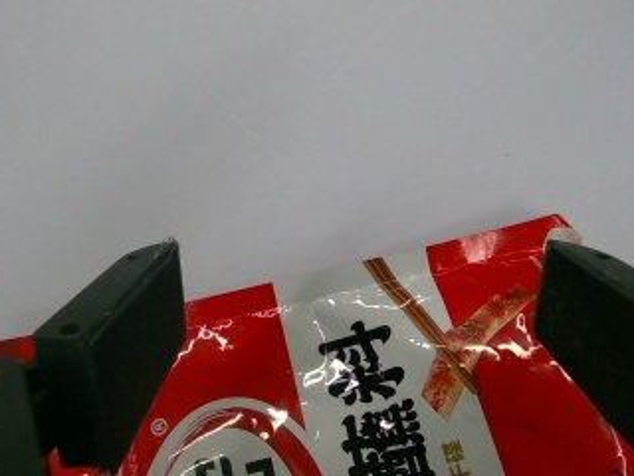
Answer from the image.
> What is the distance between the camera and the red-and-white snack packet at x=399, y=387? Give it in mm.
145
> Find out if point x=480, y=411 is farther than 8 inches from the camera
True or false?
False
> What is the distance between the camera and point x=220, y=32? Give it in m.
0.218
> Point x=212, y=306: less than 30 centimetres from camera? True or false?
True
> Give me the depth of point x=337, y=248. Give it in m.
0.175
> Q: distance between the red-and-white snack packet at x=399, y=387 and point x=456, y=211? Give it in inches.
3.0
